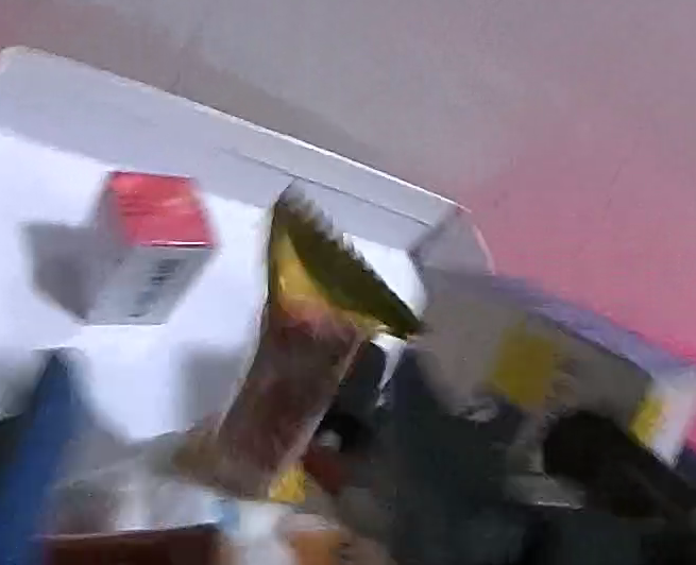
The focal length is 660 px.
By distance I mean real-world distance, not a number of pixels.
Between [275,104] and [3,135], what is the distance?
0.124m

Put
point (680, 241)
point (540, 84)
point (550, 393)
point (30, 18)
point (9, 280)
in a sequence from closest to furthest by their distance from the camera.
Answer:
point (550, 393) → point (9, 280) → point (30, 18) → point (540, 84) → point (680, 241)

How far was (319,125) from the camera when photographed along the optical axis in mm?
304

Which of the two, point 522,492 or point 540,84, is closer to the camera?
point 522,492

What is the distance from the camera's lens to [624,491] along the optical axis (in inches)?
4.68

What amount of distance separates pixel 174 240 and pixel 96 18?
0.120 m

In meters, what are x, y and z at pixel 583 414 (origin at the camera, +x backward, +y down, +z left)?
(-0.139, 0.031, -0.054)

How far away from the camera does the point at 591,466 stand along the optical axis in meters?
0.130

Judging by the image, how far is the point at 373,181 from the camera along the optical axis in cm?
32.1

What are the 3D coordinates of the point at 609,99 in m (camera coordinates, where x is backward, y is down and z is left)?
(-0.319, -0.091, -0.142)

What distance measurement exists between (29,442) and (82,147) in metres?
0.203

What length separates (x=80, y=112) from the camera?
245 millimetres

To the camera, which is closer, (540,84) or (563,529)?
(563,529)

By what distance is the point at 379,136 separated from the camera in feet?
1.033

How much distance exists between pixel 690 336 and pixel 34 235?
1.675 ft

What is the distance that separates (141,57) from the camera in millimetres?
262

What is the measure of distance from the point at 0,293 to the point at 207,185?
0.119 metres

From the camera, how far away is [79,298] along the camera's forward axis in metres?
0.219

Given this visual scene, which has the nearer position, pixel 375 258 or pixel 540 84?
pixel 540 84

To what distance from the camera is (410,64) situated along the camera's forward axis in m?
0.287

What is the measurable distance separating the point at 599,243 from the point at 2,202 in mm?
345

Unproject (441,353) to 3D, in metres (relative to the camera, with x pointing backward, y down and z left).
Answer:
(-0.181, 0.020, -0.026)

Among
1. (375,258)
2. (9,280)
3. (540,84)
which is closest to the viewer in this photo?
(9,280)
